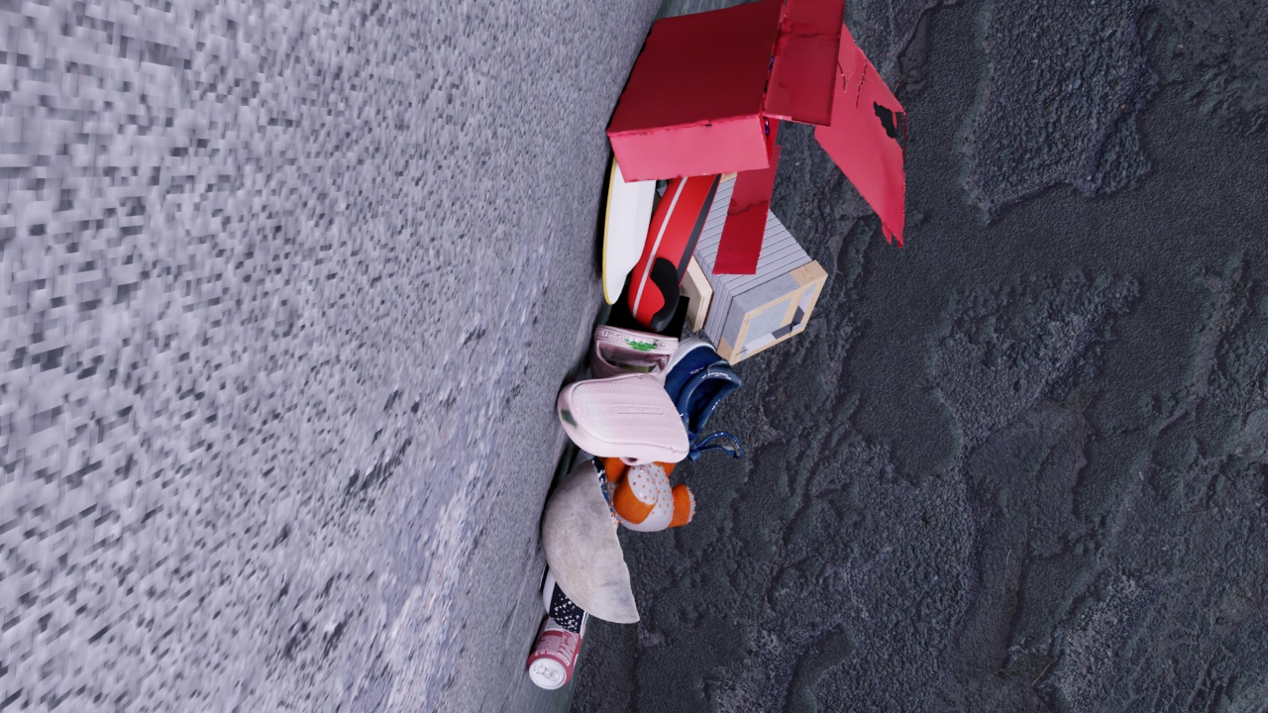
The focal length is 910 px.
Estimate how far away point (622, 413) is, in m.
0.909
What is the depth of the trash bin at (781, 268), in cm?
136.7
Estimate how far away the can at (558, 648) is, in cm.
127.6
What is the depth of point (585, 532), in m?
0.942
